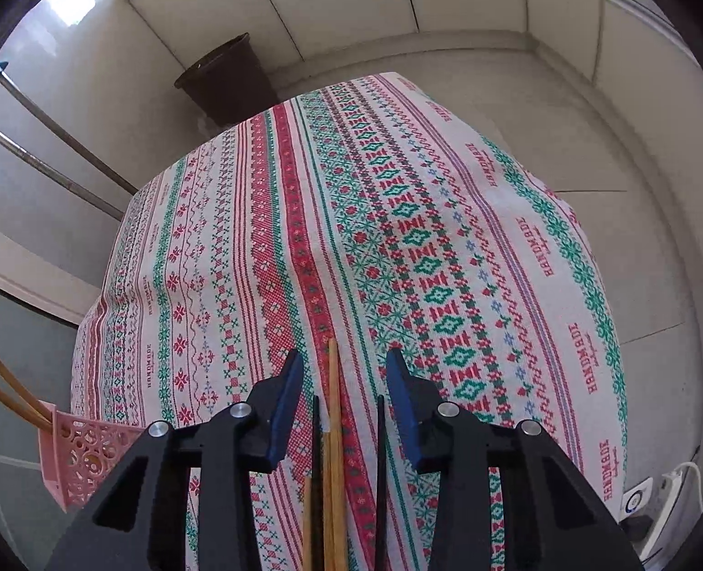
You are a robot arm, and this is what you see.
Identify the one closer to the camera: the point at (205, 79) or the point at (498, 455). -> point at (498, 455)
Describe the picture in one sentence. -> A black two-fingered gripper is held over a table covered with a patterned cloth, with thin tan and black sticks near its fingers and a pink basket to the left.
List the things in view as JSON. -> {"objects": ["black gripper", "patterned tablecloth", "tan sticks", "black sticks", "pink basket", "dark bin", "metal bars", "white device", "white cable", "tiled floor"]}
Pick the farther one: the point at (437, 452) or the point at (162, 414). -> point at (162, 414)
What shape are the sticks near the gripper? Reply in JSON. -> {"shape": "long, thin and straight"}
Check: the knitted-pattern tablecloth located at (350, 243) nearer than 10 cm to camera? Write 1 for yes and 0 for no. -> 0
